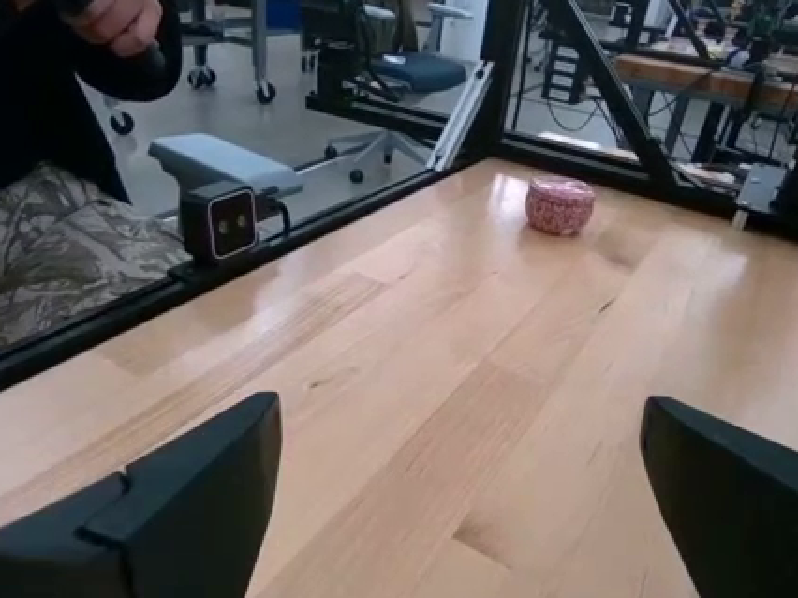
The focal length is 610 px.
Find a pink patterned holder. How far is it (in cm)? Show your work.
Location: (557, 197)
Endpoints: (527, 200), (591, 213)
Apparent size = sqrt((591 - 527)^2 + (213 - 200)^2) = 65 px
Real size: about 5.8 cm
Distance = focal length * real size / apparent size = 610 * 5.8 / 65 = 54.4 cm
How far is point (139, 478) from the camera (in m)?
0.073
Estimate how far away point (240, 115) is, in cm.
313.3
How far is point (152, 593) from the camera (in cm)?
6.5
